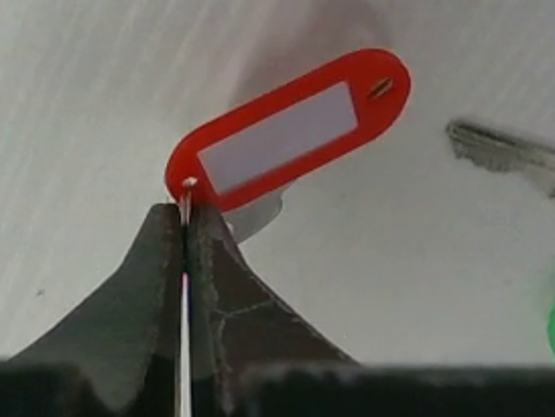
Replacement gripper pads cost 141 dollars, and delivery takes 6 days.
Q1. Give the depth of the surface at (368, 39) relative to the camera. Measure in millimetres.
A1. 159 mm.

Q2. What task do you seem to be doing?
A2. Picking up a key tag

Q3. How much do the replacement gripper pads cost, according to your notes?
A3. 141 dollars

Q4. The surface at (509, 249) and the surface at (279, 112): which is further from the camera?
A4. The surface at (509, 249).

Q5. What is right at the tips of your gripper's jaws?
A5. The end of a red tag

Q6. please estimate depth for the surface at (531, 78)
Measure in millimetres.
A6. 165 mm.

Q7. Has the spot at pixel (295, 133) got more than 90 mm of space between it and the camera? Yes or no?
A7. Yes.

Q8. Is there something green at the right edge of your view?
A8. Yes, part of something green shows at the right edge.

